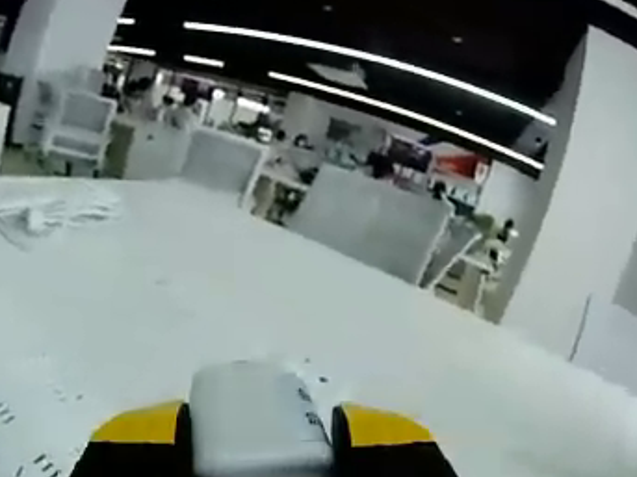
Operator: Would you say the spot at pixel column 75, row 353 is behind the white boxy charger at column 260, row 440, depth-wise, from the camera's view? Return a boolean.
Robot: true
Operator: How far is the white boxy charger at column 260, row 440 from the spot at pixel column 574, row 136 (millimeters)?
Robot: 2710 mm
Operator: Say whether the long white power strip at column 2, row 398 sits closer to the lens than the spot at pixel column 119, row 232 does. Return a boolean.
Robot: true
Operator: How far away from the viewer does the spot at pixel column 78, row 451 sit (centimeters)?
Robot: 15.5 cm
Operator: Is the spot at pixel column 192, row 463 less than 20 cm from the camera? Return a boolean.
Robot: true
